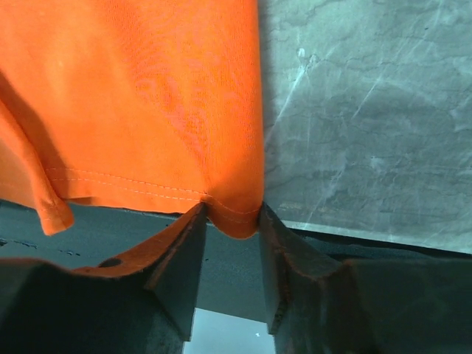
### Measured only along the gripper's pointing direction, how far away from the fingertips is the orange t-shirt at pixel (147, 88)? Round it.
0.02 m

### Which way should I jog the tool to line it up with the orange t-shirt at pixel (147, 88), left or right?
left

